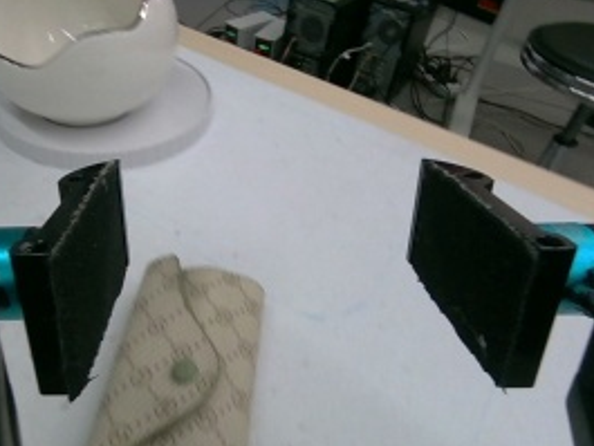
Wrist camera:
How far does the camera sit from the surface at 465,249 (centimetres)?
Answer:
9.5
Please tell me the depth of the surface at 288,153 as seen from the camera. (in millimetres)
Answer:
365
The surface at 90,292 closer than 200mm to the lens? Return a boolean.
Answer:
true
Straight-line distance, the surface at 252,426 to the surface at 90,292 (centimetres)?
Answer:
14.8
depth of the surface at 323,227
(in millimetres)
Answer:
312
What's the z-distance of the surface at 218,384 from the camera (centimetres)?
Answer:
19.5
